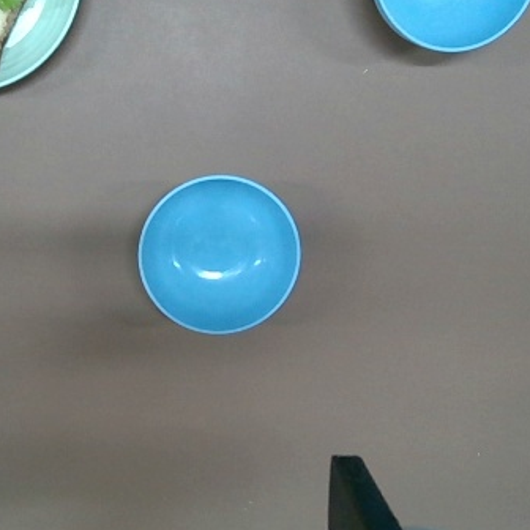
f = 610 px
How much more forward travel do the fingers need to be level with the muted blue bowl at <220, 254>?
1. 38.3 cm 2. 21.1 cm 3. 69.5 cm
1
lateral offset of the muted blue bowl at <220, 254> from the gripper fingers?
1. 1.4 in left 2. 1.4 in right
2
